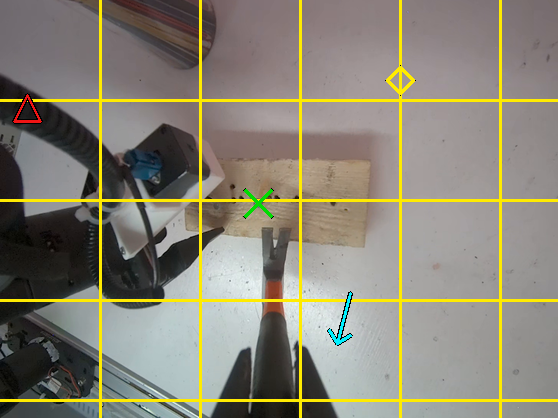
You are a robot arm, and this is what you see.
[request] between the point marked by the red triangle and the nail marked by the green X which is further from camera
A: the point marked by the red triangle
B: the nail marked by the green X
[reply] B: the nail marked by the green X
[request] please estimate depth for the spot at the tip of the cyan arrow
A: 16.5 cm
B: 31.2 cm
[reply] B: 31.2 cm
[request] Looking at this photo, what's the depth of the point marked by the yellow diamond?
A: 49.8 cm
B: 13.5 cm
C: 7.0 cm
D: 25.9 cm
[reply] D: 25.9 cm
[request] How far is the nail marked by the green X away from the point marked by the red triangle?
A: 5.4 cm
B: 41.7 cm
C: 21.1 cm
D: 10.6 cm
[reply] C: 21.1 cm
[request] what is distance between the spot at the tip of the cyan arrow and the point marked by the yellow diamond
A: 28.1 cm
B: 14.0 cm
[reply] A: 28.1 cm
